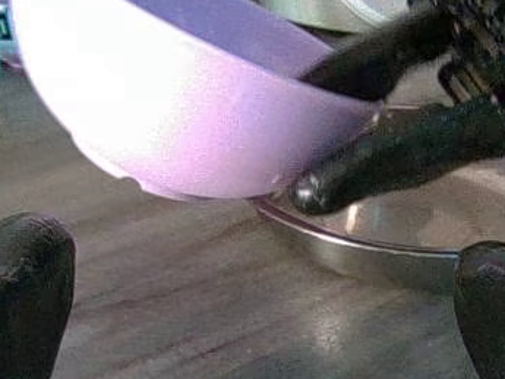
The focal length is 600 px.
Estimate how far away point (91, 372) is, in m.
0.180
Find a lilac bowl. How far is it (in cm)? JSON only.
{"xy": [164, 70], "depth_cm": 15.4}
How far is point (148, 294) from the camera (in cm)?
21.7
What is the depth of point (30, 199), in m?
0.293
